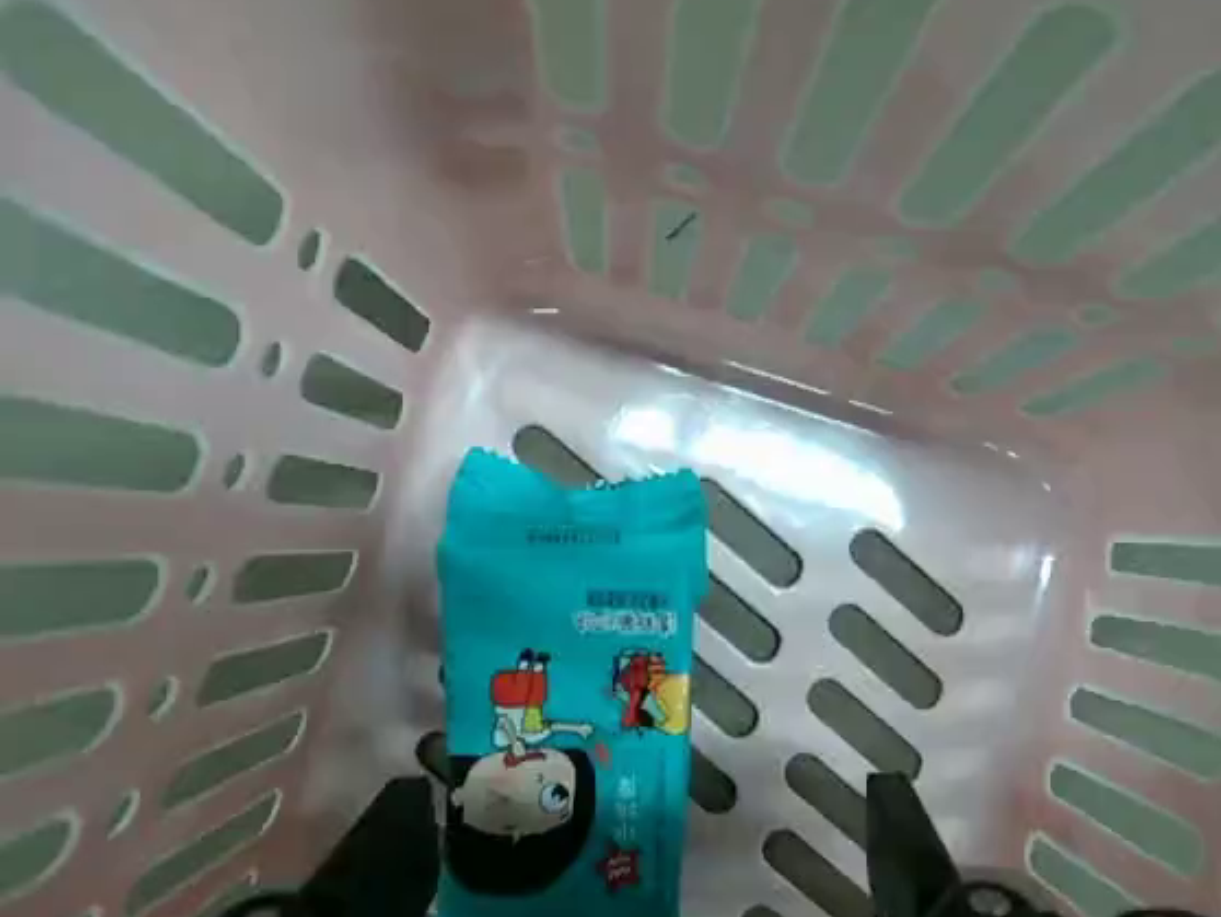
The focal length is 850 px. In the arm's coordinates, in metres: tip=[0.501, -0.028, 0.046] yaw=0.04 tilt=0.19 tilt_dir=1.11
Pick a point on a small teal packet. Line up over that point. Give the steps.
Small teal packet: at (567, 729)
Spot straight below the gripper: (655, 780)
Offset right in the image ≈ -0.017 m
Offset up in the image ≈ 0.011 m
Image right, in the arm's axes = (cos(yaw), sin(yaw)) = (cos(0.04), sin(0.04)) = (0.999, 0.040)
Image up, in the arm's axes = (-sin(yaw), cos(yaw)) = (-0.040, 0.999)
Move = offset right × image right + offset up × image up = -0.017 × (0.999, 0.040) + 0.011 × (-0.040, 0.999) = (-0.017, 0.010) m
Goal = tip + move = (0.501, -0.028) + (-0.017, 0.010) = (0.484, -0.018) m
Distance to move = √((-0.017)² + 0.010²) = 0.01972 m
Lined up before the move (within 0.02 m)? 0.01972 < 0.02, so yes
